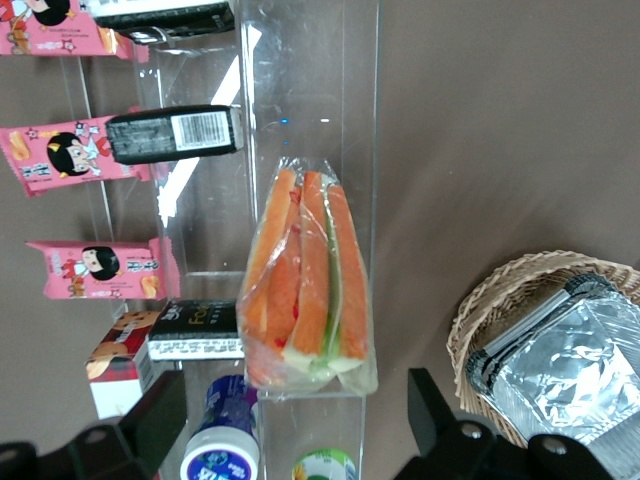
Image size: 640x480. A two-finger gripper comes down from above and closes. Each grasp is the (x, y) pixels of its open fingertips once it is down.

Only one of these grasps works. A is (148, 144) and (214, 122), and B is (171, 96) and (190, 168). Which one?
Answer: B

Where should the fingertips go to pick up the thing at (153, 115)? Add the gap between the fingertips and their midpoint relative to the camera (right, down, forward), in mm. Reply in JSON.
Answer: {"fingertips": [[180, 91], [196, 172]], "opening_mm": 52, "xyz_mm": [-89, -70, 252]}

